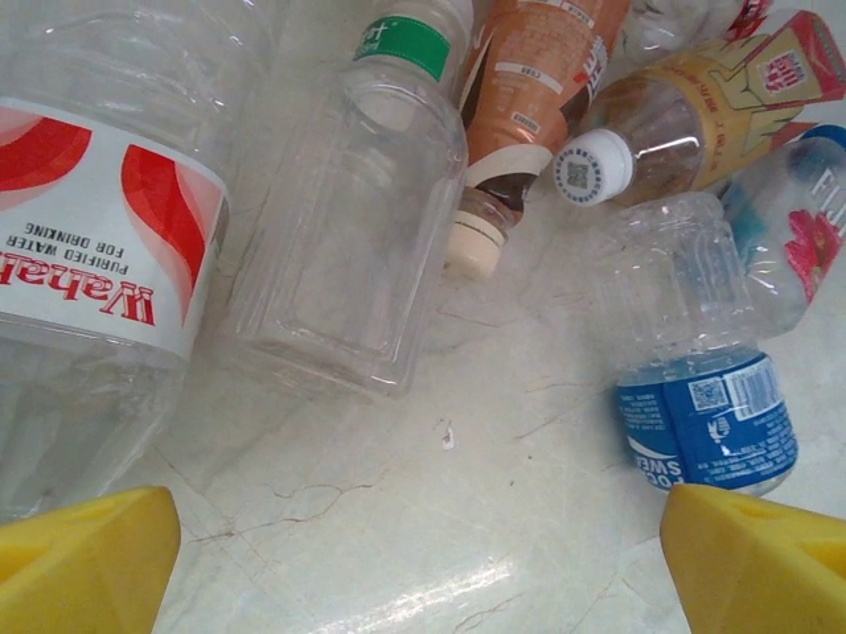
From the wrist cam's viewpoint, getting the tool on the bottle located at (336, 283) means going up.
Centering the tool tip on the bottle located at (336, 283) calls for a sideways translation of 2.3cm left.
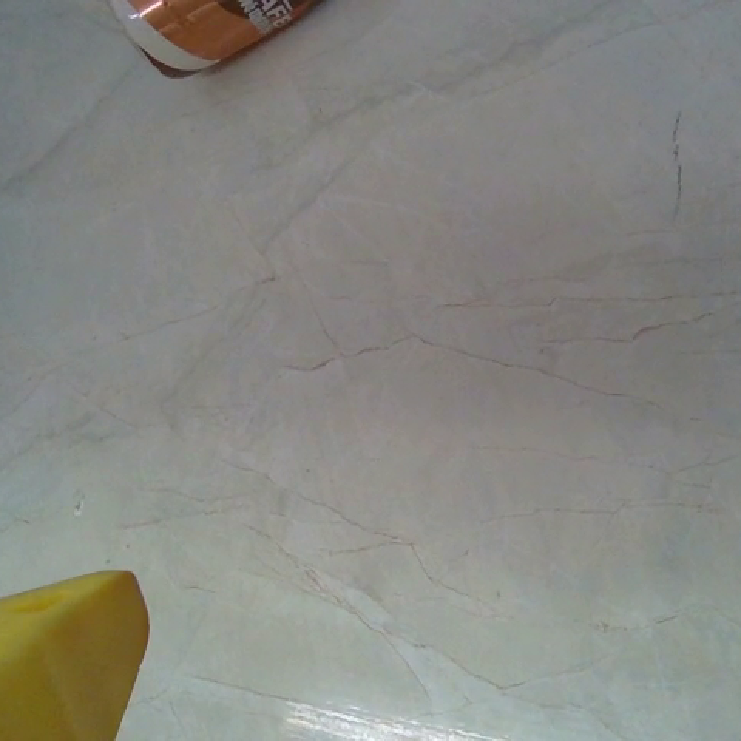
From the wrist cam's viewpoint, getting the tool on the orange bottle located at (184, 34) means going up.
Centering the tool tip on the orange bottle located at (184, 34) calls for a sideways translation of 12.3cm left.
